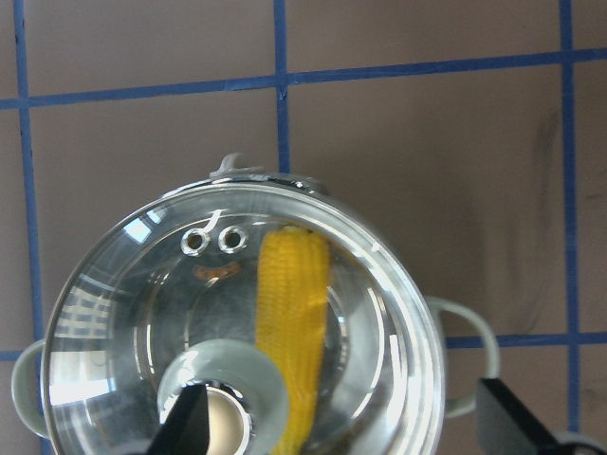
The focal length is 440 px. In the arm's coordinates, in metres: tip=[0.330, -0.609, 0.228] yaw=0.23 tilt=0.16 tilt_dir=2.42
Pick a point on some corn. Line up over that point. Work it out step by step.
Corn: at (294, 253)
Going straight down, the gripper lands at: (343, 312)
Gap right in the image: about -0.031 m
Gap up in the image: about 0.046 m
Image right, in the arm's axes = (cos(yaw), sin(yaw)) = (cos(0.23), sin(0.23)) = (0.974, 0.228)
Image up, in the arm's axes = (-sin(yaw), cos(yaw)) = (-0.228, 0.974)
Move = gap right * image right + gap up * image up = -0.031 * (0.974, 0.228) + 0.046 * (-0.228, 0.974) = (-0.041, 0.038) m
New position = tip + move = (0.330, -0.609) + (-0.041, 0.038) = (0.289, -0.571) m
Length of the move = sqrt((-0.041)^2 + 0.038^2) = 0.056 m
Lined up before moving (within 0.02 m)? 0.056 >= 0.02, so no
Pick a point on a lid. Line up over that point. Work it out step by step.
Lid: at (245, 286)
Going straight down, the gripper lands at: (343, 312)
Gap right in the image: about -0.080 m
Gap up in the image: about 0.018 m
Image right, in the arm's axes = (cos(yaw), sin(yaw)) = (cos(0.23), sin(0.23)) = (0.974, 0.228)
Image up, in the arm's axes = (-sin(yaw), cos(yaw)) = (-0.228, 0.974)
Move = gap right * image right + gap up * image up = -0.080 * (0.974, 0.228) + 0.018 * (-0.228, 0.974) = (-0.082, -0.001) m
New position = tip + move = (0.330, -0.609) + (-0.082, -0.001) = (0.248, -0.610) m
Length of the move = sqrt((-0.082)^2 + (-0.001)^2) = 0.082 m
Lined up before moving (within 0.02 m)? 0.082 >= 0.02, so no
